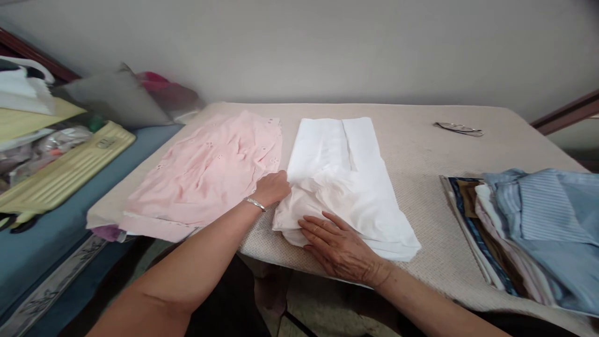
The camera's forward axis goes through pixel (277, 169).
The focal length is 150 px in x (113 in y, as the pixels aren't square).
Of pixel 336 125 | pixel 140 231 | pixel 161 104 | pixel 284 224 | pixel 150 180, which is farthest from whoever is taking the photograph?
pixel 161 104

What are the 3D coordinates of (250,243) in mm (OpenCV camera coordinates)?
(-61, 225, 337)

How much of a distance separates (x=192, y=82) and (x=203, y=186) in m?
0.779

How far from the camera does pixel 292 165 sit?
0.466 m

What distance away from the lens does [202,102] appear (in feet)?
2.604

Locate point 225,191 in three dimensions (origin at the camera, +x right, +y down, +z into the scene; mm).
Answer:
(-149, 86, 420)

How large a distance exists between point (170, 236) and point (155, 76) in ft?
2.987

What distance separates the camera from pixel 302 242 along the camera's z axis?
1.023 feet

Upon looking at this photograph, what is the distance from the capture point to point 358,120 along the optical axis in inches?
22.16

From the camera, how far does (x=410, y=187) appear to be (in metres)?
0.392

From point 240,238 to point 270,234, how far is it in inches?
3.96

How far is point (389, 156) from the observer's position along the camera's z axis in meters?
0.464

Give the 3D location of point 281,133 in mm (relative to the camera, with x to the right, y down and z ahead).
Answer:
(13, -184, 572)

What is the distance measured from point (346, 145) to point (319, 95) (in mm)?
426

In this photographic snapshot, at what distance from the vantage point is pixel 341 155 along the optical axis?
474mm

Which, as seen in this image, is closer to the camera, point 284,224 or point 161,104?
point 284,224

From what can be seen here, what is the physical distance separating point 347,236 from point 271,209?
183 millimetres

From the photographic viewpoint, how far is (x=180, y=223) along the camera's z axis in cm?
37.2

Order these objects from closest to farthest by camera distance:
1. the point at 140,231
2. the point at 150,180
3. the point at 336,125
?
the point at 140,231 < the point at 150,180 < the point at 336,125

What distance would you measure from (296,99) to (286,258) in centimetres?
82.3

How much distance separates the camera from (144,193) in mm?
421

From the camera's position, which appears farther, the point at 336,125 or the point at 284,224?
the point at 336,125

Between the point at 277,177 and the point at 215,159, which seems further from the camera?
the point at 215,159
